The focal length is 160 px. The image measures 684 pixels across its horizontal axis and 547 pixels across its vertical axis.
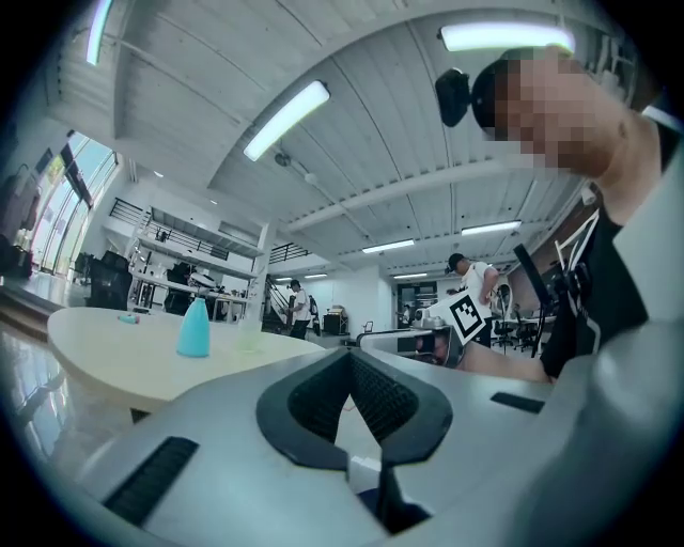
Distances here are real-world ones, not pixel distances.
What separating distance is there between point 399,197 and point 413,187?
0.450 m

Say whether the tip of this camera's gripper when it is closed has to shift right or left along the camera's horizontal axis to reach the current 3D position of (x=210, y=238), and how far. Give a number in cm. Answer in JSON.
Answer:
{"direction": "left", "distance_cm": 212.9}

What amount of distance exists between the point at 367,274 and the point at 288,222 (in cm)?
293.9

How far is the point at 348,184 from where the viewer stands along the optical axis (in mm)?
2375

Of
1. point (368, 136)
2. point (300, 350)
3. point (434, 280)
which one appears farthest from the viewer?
point (434, 280)

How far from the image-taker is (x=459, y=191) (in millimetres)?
2184

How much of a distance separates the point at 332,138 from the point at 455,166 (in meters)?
1.715

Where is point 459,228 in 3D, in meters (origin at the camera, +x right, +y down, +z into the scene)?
(2.557, -0.972, 3.111)

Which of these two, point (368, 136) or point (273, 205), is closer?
point (368, 136)

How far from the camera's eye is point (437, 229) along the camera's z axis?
3.280m

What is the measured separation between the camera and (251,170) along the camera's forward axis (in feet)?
6.824

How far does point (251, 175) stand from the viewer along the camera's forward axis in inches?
86.16

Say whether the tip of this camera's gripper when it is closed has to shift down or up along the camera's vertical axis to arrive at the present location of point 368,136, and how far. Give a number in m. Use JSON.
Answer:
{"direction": "up", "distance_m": 1.672}

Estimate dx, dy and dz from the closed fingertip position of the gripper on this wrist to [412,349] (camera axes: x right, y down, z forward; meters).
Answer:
(0.078, 0.047, 0.076)

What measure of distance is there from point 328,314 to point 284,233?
314.0 cm

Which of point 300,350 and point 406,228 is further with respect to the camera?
point 406,228

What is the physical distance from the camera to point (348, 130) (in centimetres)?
153.7

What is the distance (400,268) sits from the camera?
5346 millimetres

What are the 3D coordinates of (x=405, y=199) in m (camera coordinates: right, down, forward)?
(1.060, -1.263, 2.582)

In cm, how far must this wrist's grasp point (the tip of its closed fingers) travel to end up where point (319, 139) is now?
231.5

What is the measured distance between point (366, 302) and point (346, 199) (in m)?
3.399

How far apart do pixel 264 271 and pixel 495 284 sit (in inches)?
126.96

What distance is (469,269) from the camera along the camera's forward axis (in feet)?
4.735

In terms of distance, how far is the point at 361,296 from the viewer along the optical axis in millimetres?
5217

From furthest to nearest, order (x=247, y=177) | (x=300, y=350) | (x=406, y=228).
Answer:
(x=406, y=228)
(x=247, y=177)
(x=300, y=350)

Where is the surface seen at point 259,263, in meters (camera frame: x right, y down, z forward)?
(-1.598, -0.150, 2.802)
